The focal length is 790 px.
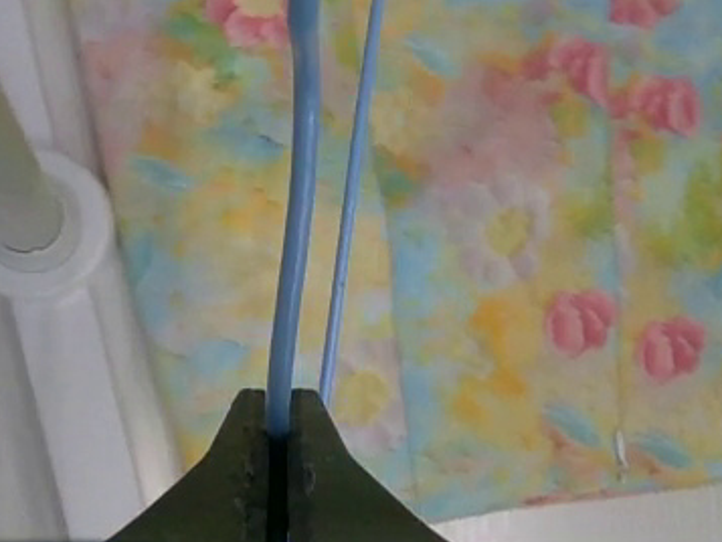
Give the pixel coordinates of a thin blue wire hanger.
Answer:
[298, 185]

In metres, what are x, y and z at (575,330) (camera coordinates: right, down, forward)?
(0.091, 0.026, 0.353)

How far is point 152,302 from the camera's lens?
307mm

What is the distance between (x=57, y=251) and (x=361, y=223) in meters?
0.120

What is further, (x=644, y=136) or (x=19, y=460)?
(x=644, y=136)

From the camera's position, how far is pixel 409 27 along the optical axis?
335 mm

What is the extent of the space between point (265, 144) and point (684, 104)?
0.620 ft

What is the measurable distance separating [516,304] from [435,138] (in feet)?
0.255

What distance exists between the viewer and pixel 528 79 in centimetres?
34.7

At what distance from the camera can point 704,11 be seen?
37.2 centimetres

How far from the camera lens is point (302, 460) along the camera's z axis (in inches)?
4.11

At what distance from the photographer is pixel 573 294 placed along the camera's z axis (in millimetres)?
353

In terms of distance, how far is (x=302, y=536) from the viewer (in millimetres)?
80

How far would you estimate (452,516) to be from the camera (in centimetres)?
34.2

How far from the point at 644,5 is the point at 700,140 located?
0.211ft

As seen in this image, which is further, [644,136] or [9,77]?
[644,136]

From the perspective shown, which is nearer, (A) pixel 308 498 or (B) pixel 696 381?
(A) pixel 308 498

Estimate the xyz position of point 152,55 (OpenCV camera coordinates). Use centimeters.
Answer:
(-8.1, -8.3, 30.6)
